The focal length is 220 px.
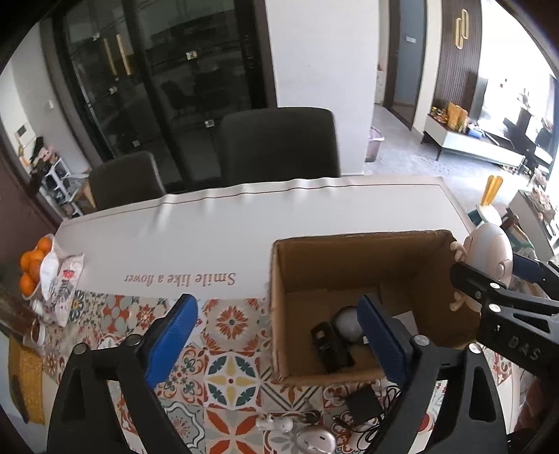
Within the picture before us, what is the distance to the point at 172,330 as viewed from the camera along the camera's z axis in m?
0.083

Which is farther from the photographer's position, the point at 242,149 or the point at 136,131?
the point at 136,131

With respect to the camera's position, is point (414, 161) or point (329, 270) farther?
point (414, 161)

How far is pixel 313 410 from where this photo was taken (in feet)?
0.764

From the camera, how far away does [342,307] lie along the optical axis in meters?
0.316

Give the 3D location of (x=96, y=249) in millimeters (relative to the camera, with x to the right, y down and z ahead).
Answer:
(-518, 36, 456)

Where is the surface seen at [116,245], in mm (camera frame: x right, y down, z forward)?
(-430, 21, 457)

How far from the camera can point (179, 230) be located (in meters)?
0.462

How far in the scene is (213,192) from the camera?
1.719ft

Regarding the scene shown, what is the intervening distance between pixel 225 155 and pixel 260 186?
22.9 cm

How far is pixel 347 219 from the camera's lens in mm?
436

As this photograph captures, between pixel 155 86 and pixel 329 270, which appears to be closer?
pixel 329 270

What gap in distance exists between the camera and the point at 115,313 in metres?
0.343

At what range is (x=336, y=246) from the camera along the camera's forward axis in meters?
0.232

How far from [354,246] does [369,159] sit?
1.799 metres

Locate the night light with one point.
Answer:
[489, 248]

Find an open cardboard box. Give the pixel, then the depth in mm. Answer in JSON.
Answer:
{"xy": [349, 262], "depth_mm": 263}

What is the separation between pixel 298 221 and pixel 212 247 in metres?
0.184

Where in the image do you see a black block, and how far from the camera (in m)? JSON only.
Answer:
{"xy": [332, 346], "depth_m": 0.262}

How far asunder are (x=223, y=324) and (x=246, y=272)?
10.5cm
